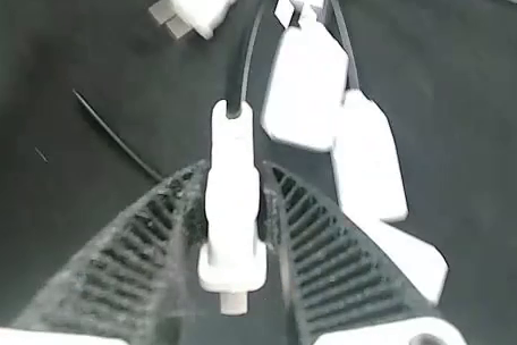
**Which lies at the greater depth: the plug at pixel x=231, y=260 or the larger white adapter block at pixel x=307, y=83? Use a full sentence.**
Of the plug at pixel x=231, y=260 and the larger white adapter block at pixel x=307, y=83, the camera is farther from the larger white adapter block.

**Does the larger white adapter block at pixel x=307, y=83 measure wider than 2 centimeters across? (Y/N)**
Y

